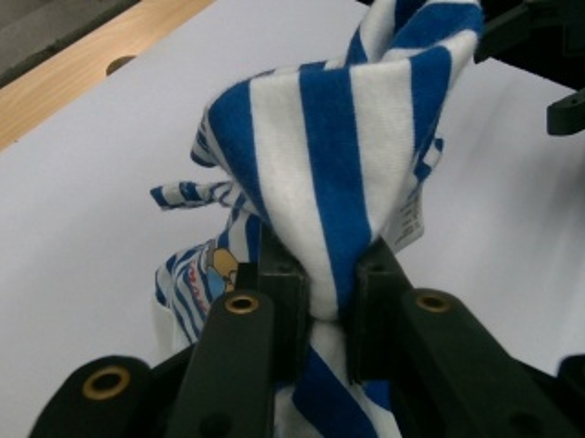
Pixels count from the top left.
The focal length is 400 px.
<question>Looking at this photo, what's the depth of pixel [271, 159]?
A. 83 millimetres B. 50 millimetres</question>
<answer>A.</answer>
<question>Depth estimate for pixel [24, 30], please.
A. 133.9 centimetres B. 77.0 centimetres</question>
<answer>A.</answer>
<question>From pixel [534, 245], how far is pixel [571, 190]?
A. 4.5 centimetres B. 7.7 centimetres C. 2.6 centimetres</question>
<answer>B.</answer>
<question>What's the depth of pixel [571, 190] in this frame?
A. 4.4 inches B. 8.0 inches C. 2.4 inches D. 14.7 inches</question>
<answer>D.</answer>
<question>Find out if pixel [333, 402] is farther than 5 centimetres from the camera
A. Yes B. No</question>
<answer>A.</answer>
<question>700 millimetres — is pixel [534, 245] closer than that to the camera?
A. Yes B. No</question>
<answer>A.</answer>
